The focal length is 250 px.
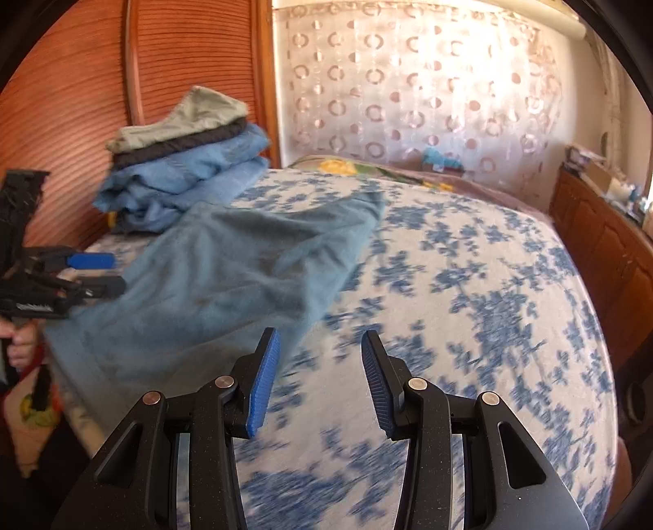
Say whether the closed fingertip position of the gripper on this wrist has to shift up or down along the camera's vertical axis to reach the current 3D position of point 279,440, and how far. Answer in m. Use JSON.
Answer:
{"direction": "down", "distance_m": 0.054}

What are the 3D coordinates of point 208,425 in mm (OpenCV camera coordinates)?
(-31, 43, 55)

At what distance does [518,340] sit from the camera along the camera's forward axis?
14.2 cm

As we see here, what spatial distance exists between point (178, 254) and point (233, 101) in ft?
0.95

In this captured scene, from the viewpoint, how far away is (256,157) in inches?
17.03

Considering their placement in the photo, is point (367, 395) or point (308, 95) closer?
point (367, 395)

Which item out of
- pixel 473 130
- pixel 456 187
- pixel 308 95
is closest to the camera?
pixel 456 187

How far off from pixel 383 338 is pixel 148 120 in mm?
973

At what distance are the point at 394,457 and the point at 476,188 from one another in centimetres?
133.7

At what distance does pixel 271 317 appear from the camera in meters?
0.15

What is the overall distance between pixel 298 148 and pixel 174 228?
217.9 cm

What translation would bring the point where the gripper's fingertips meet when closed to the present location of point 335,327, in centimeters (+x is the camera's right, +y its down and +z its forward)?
(0.9, 0.3, 4.0)

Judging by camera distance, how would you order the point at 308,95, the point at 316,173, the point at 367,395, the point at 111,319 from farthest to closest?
the point at 308,95, the point at 316,173, the point at 111,319, the point at 367,395

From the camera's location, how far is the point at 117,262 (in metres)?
0.24

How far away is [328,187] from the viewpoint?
1.194 ft

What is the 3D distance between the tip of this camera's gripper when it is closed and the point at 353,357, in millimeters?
34

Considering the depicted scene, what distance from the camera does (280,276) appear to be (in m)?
0.18

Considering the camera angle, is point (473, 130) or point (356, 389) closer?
point (356, 389)

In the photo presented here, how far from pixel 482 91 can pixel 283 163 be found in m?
1.91

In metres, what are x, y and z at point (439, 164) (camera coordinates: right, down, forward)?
(0.880, -0.777, 1.592)

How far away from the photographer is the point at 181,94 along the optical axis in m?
0.68

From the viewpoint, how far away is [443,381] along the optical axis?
12.9cm

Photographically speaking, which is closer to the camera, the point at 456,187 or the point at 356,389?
the point at 356,389

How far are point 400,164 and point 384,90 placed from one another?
0.63 meters

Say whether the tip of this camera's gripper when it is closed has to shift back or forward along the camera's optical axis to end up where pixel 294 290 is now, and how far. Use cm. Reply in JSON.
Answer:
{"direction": "forward", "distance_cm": 3.6}

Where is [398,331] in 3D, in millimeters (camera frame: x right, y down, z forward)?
(53, 42, 163)

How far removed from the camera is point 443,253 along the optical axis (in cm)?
22.9
